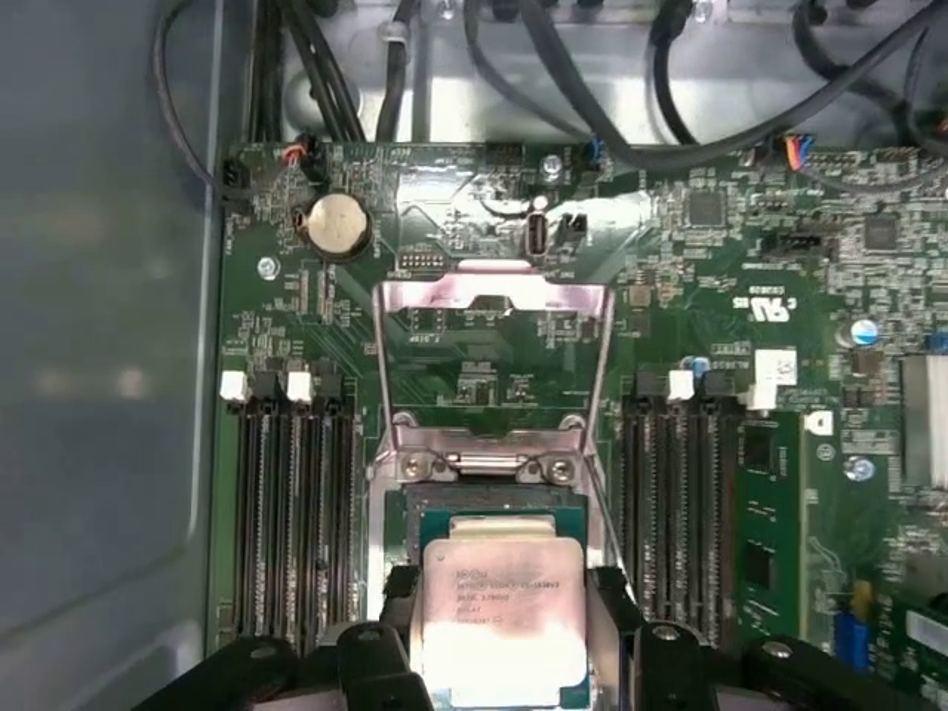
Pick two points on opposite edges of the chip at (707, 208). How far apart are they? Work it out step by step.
Physical size: about 1.2 cm
Edges: (688, 208), (725, 208)
Size in pixels = 725 - 688 = 37 px
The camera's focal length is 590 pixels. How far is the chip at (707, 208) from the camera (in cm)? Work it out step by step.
Distance from the camera = focal length * physical size / size in pixels = 590 * 1.2 / 37 = 19.1 cm
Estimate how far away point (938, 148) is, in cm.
18.5
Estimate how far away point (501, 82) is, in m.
0.21
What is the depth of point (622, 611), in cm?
12.7
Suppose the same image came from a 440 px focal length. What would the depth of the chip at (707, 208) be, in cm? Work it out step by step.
Distance from the camera = focal length * physical size / size in pixels = 440 * 1.2 / 37 = 14.3 cm
